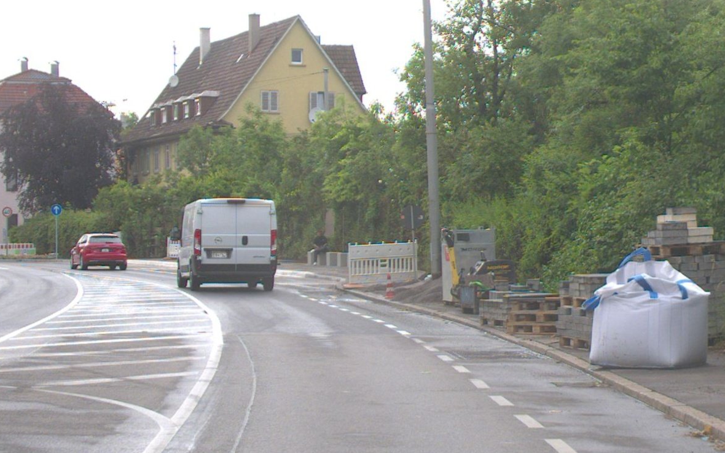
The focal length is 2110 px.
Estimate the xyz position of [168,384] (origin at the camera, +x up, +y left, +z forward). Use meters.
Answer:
(-1.47, 1.81, 19.76)

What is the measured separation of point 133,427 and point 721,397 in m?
5.10

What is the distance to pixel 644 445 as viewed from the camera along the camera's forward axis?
47.6 feet

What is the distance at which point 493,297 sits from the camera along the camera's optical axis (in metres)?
34.9

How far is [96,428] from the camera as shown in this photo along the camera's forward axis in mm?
15423

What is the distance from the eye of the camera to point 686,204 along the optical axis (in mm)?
27490

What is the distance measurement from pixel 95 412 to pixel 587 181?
21.0 m

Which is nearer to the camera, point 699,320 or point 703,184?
point 699,320

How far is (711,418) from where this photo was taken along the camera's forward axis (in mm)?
15904

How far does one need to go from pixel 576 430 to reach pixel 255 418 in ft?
8.44

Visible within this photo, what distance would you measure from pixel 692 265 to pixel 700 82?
615 centimetres

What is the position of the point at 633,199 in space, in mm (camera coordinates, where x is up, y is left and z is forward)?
(404, -4108, 31756)

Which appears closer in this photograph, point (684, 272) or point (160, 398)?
point (160, 398)

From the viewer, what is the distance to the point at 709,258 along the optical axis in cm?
2399

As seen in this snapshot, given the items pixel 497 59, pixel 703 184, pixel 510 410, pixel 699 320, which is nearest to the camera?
pixel 510 410

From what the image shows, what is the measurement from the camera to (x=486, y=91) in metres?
64.5

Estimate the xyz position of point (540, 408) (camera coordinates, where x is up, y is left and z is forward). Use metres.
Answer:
(-1.52, -1.50, 17.65)

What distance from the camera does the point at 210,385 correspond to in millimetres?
19889

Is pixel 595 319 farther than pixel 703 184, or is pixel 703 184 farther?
pixel 703 184

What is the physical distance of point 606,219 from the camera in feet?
106

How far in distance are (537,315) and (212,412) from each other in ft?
40.6

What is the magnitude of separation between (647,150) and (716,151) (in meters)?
2.96

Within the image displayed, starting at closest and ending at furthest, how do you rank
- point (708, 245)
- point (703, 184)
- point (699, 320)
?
1. point (699, 320)
2. point (708, 245)
3. point (703, 184)
